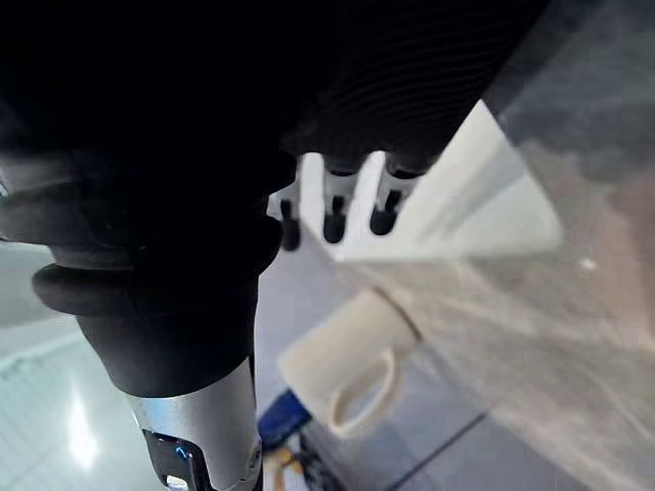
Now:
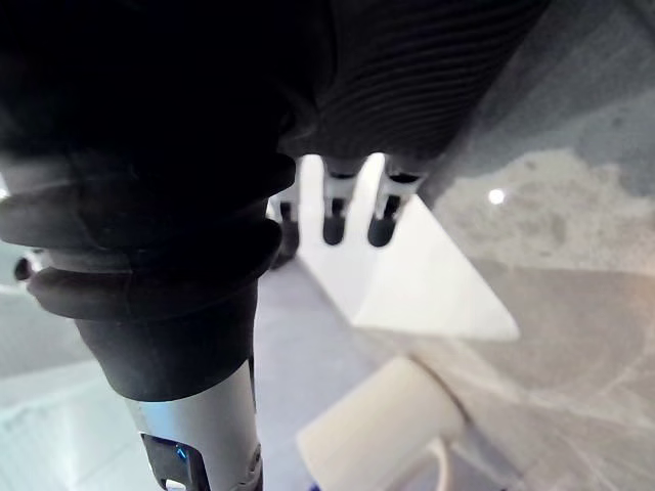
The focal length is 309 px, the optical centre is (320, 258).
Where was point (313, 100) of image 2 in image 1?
on the gripper
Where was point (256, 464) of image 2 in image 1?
on the gripper
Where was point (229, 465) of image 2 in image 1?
on the gripper
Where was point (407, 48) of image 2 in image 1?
on the gripper
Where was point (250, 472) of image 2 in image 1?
on the gripper
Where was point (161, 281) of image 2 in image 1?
on the gripper
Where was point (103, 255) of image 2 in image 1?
on the gripper
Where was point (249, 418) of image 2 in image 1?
on the gripper
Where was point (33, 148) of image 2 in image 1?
on the gripper
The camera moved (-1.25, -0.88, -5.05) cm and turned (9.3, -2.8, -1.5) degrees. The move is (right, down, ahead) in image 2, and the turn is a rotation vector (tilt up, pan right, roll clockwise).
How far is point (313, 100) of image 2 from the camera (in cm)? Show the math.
Match in image 1: it moves with the camera, so can't triangulate
Depth by eye ≈ 6.5 cm
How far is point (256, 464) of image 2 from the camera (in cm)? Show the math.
Match in image 1: it moves with the camera, so can't triangulate
Depth by eye ≈ 9.0 cm
